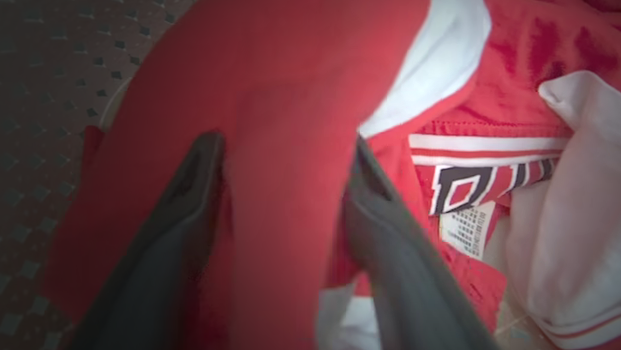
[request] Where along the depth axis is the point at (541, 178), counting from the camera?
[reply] 183 millimeters
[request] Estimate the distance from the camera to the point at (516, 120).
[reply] 167 millimeters
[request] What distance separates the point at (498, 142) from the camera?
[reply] 173 millimeters
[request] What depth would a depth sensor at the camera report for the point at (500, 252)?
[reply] 216 millimeters
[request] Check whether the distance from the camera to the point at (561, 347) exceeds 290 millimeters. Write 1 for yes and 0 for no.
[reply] 0
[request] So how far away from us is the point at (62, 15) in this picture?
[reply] 123 millimeters
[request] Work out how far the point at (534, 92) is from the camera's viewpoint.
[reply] 161 millimeters
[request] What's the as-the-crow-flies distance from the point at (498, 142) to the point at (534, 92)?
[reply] 24 millimeters
